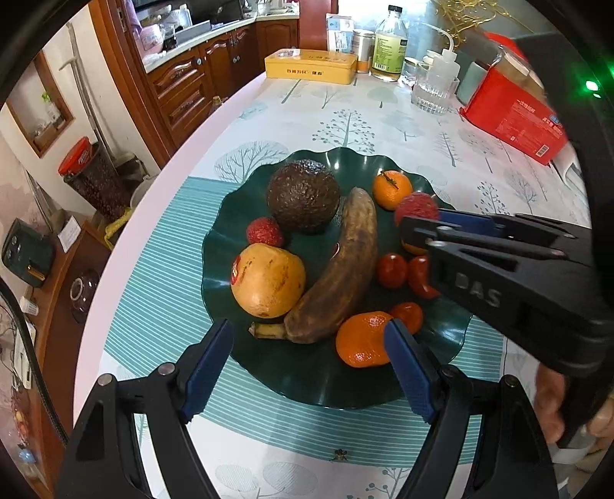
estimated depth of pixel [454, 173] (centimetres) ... 26.4
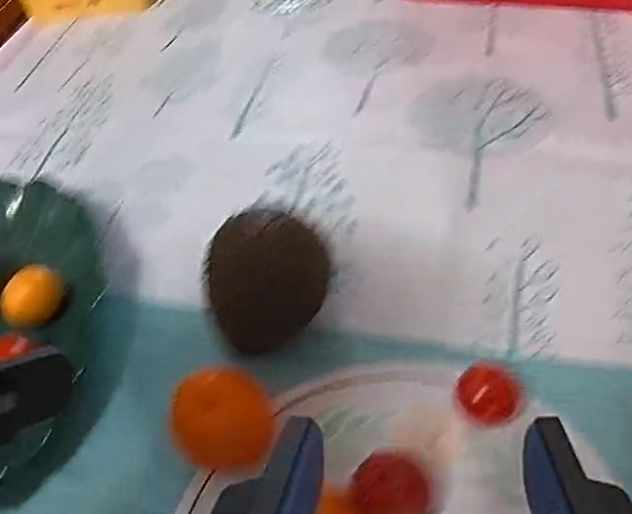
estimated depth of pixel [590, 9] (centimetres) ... 43.2
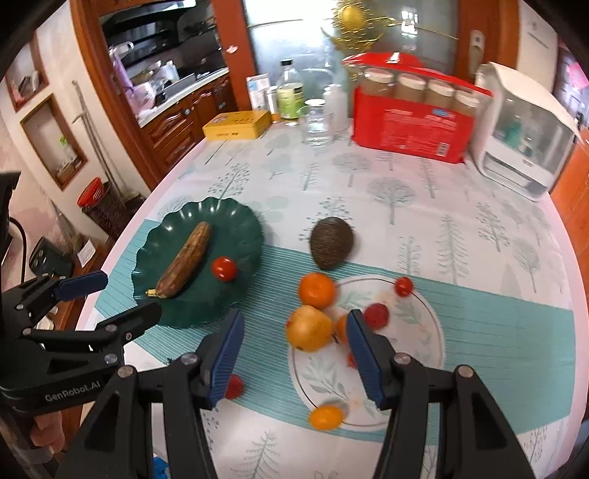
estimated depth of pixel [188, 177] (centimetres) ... 51.1
